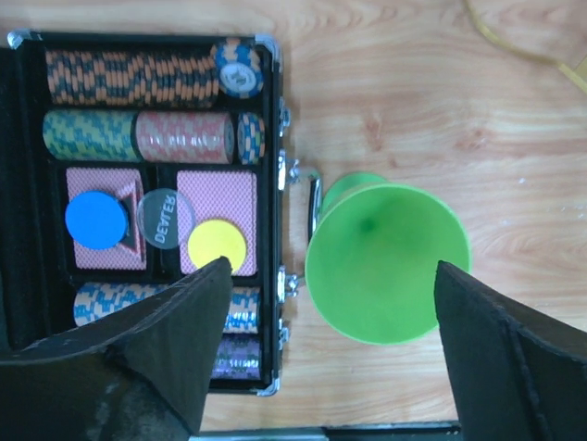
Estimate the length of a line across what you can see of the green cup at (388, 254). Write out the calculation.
Physical size ≈ 8.2 cm
Endpoints: (360, 341), (411, 187)
Size in pixels = sqrt((411 - 360)^2 + (341 - 187)^2) = 162 px
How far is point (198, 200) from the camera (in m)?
0.336
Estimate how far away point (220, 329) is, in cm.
13.6
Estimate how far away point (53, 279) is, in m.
0.336
